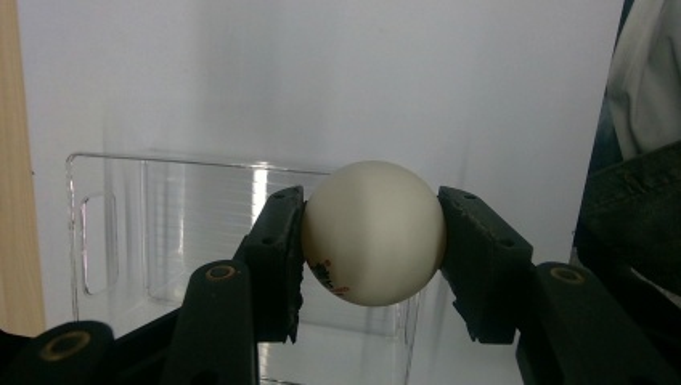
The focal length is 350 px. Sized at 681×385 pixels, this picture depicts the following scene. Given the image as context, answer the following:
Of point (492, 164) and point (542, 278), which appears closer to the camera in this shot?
point (542, 278)

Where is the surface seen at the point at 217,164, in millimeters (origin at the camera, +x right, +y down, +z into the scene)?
(-112, -26, 316)

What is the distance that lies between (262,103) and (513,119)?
0.678 feet

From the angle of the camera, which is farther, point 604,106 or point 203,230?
point 604,106

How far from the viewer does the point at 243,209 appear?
1.055 feet

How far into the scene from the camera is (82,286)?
1.196ft

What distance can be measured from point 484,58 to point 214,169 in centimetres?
24.7

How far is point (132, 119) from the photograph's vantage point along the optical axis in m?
0.323

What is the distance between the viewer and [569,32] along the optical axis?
10.13 inches

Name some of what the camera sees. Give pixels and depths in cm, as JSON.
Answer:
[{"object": "white ball", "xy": [373, 233], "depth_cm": 7.4}]

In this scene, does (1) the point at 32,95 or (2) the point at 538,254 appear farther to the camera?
(1) the point at 32,95

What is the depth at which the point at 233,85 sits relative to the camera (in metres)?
0.303

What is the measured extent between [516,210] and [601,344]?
26.4 cm

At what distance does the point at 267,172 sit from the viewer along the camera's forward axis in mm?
312

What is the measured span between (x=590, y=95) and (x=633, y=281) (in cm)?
37.9

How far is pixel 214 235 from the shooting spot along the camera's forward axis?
0.331 m

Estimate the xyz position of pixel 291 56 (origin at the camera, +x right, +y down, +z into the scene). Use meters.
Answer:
(-0.041, -0.114, 0.291)

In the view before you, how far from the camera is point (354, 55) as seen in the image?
0.283 meters
